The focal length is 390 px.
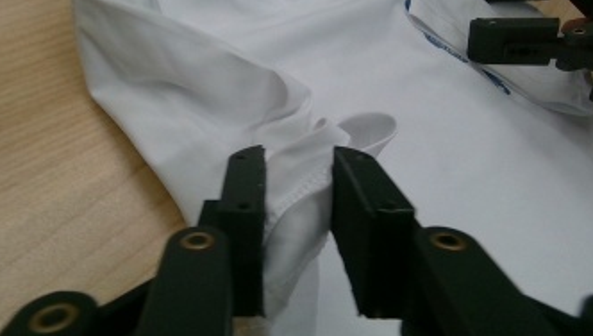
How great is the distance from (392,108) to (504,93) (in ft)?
0.294

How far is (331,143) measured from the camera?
0.108 m

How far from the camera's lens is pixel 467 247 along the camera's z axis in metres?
0.070

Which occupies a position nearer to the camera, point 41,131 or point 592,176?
point 41,131

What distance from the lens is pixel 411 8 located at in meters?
0.220

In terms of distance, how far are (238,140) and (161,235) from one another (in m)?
0.038

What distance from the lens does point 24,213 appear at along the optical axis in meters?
0.102

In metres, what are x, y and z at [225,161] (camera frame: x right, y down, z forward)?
(-0.021, -0.002, 0.115)

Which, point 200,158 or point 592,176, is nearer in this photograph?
point 200,158

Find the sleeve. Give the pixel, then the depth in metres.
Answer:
(297, 177), 0.098 metres

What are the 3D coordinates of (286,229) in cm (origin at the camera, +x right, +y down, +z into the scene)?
(-0.2, 1.4, 9.0)

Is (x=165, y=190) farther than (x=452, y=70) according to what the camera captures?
No

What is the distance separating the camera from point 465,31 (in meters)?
0.235

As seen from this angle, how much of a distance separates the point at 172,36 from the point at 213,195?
50 mm

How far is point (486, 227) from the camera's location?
0.591ft

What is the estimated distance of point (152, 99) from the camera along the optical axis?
0.116m

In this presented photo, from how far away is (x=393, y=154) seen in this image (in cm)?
17.4

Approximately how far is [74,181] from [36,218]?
0.047ft
